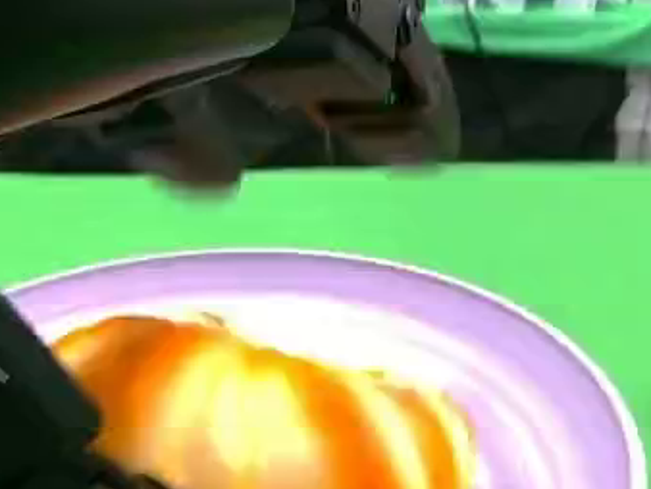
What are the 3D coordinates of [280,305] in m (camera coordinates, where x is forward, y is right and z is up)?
(0.271, -0.016, -0.022)

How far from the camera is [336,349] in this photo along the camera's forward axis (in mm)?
253

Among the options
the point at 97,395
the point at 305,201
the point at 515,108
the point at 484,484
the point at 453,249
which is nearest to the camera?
the point at 97,395

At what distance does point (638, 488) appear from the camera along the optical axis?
15.2 cm

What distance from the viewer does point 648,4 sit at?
956mm

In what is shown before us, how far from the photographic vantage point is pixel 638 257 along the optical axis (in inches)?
14.36

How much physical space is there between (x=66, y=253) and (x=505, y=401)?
23.1 cm

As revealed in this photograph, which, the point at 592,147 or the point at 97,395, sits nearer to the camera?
the point at 97,395

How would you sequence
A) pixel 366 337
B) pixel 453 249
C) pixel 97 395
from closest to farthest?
pixel 97 395 → pixel 366 337 → pixel 453 249

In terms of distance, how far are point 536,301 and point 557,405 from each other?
116 millimetres

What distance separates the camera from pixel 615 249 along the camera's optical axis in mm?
376

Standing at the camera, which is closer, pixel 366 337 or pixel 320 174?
pixel 366 337

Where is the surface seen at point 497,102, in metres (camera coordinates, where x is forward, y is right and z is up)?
(0.949, 0.214, 0.177)

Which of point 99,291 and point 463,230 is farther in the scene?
point 463,230

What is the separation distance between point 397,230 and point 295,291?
0.137 metres

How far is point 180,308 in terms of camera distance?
26.7 centimetres

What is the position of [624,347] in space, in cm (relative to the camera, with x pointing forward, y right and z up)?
(27.5, 10.8, -3.7)

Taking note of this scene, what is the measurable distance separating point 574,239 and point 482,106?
59.1 centimetres

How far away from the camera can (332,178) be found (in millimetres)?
501

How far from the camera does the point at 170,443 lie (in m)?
0.135

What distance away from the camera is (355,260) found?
10.66 inches

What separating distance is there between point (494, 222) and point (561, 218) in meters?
0.039

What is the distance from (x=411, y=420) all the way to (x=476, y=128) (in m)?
0.839
